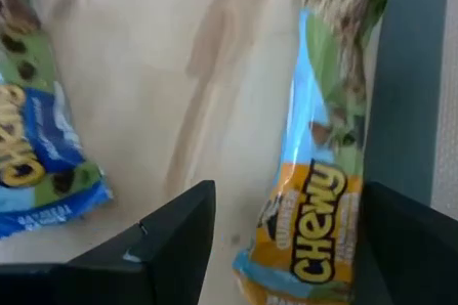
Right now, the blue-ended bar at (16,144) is 3.4 inches from the gripper tips.
